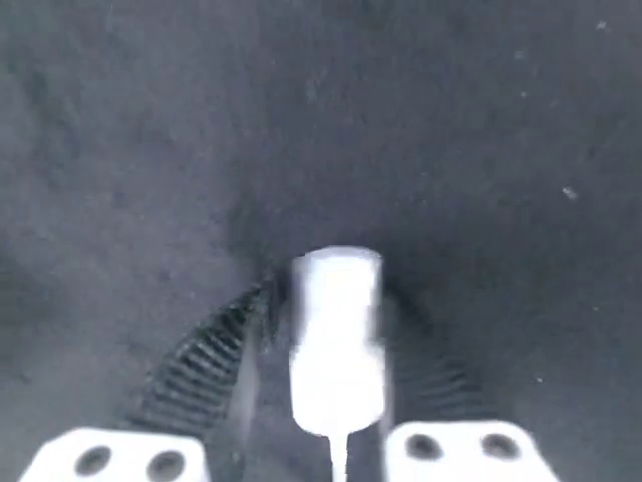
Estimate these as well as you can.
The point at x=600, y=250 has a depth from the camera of 10.9 cm.
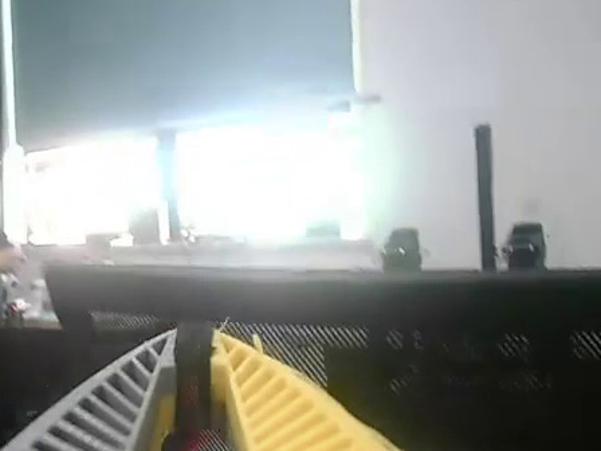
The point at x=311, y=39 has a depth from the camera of 243.6 cm.
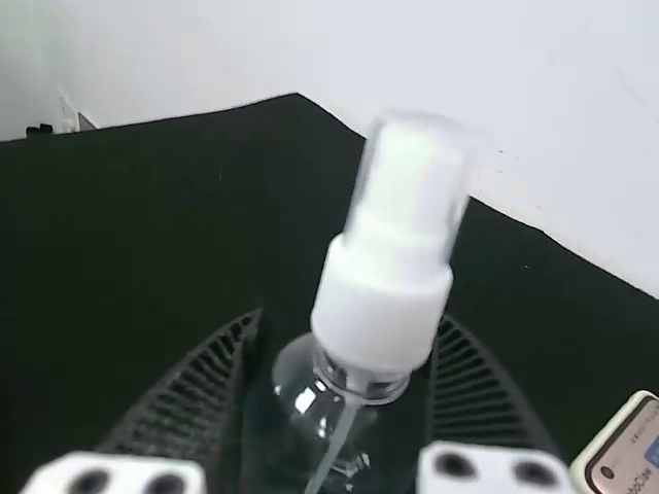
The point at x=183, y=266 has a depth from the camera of 24.2 cm.
